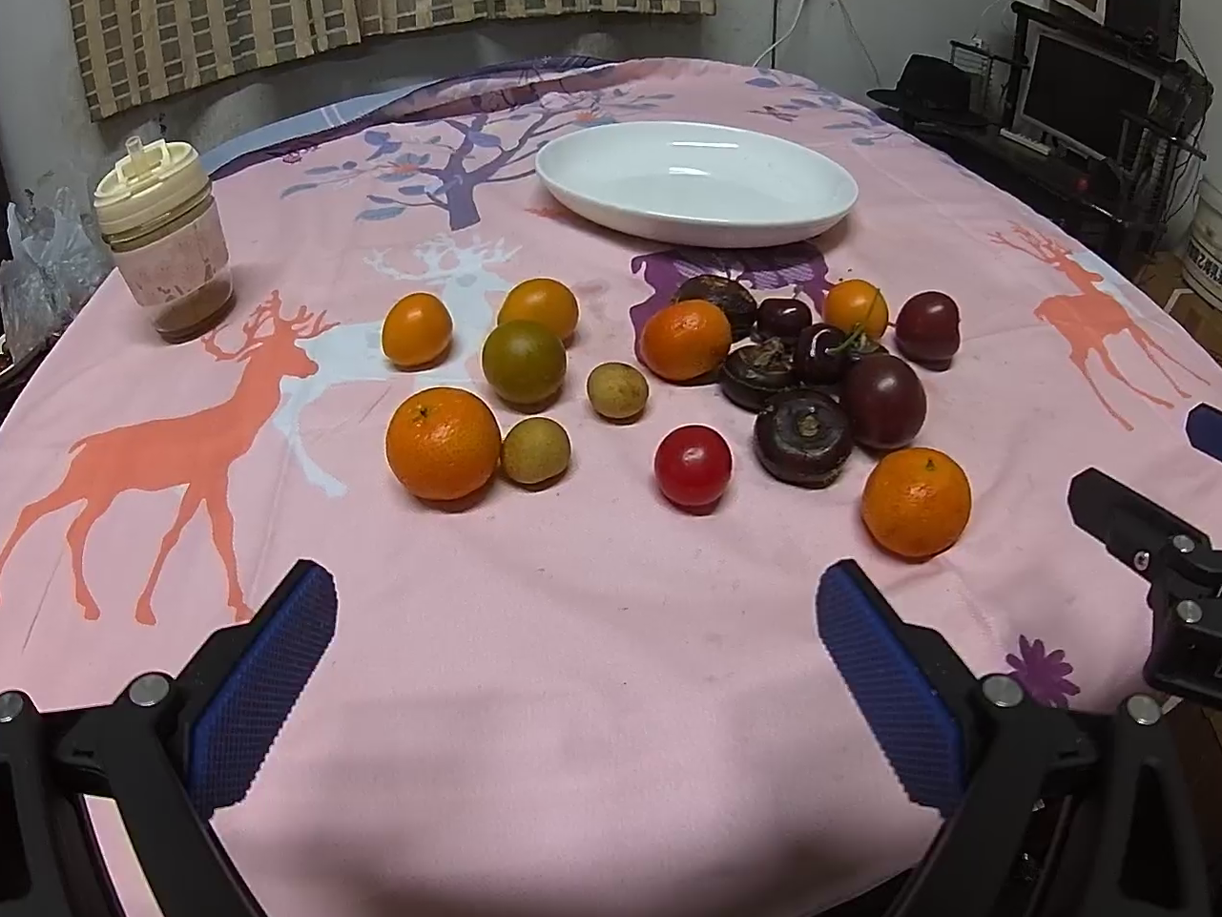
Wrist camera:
Is it false that the jar is bigger than the red tomato at pixel x=690, y=458 in real life?
Answer:
No
If the jar were set centered on the red tomato at pixel x=690, y=458, would some of the red tomato at pixel x=690, y=458 still show around it when seen from above?
Answer:
No
Once the photo is flipped top to bottom, which side of the frame holds the jar, left or right?
Answer:
Left
To hold on to the jar for as long as possible while panning, which way should the camera go, left or right?
Answer:
Left
Starting a slow upward pan at the bottom of the picture, which would a viewer see before the other: the red tomato at pixel x=690, y=458 or the jar?
Answer:
The red tomato
If fog creeps into the image from the bottom edge, which of the red tomato at pixel x=690, y=458 or the jar is swallowed first?
Answer:
The red tomato
